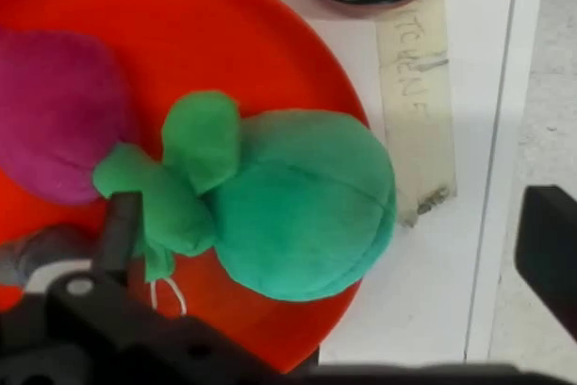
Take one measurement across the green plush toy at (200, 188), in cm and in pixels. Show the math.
Physical size ~ 10.0 cm
Edge pixels: (93, 173), (394, 216)
Size in the image = sqrt((394 - 93)**2 + (216 - 173)**2) = 304 px
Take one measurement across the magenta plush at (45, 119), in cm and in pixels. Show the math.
Physical size ~ 5.8 cm
Edge pixels: (37, 195), (56, 31)
Size in the image = sqrt((56 - 37)**2 + (195 - 31)**2) = 165 px
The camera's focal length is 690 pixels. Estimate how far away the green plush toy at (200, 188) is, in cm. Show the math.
Depth = focal length * physical size / size in the image = 690 * 10.0 / 304 = 22.7 cm
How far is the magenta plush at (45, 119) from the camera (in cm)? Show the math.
Depth = focal length * physical size / size in the image = 690 * 5.8 / 165 = 24.3 cm
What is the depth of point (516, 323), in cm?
121.0
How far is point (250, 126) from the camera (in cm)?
23.5
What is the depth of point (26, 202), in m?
0.285
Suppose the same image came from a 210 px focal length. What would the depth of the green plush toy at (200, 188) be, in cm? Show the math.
Depth = focal length * physical size / size in the image = 210 * 10.0 / 304 = 6.9 cm
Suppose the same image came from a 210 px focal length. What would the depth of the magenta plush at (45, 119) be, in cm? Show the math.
Depth = focal length * physical size / size in the image = 210 * 5.8 / 165 = 7.4 cm
